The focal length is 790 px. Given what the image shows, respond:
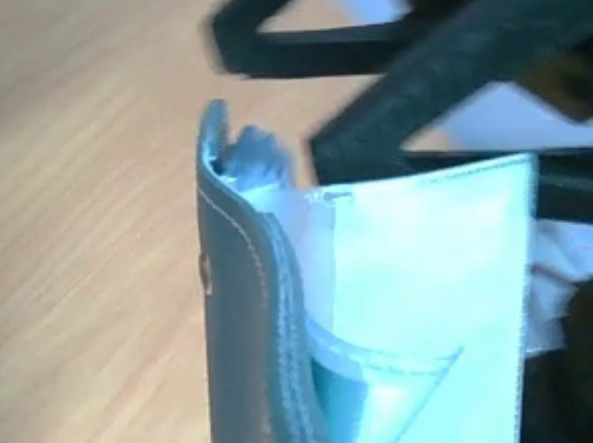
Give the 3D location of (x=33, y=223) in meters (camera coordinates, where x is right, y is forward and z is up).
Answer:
(-0.103, 0.308, -0.001)

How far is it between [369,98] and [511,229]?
0.033 metres

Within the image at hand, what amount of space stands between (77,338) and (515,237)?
0.664 ft

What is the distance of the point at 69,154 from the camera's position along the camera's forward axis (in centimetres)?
34.0

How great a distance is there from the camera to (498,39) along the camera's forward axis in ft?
0.425

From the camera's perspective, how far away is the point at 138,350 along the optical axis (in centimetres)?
31.4

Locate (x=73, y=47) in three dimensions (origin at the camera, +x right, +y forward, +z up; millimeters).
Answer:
(-105, 376, 81)

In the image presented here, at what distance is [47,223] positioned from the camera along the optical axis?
0.313 m

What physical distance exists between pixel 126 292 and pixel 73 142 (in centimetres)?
7.2

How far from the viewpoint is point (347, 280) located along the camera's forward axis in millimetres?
112

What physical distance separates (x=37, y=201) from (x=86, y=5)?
0.424 feet

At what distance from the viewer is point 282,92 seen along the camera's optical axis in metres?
0.493

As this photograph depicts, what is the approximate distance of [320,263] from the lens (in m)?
0.110

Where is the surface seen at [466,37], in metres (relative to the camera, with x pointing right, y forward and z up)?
(0.028, 0.131, 0.030)

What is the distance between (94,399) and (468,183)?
20.1cm

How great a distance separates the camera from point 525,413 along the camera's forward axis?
0.400 metres

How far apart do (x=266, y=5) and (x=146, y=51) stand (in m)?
0.231

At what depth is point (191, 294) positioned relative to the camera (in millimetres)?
350
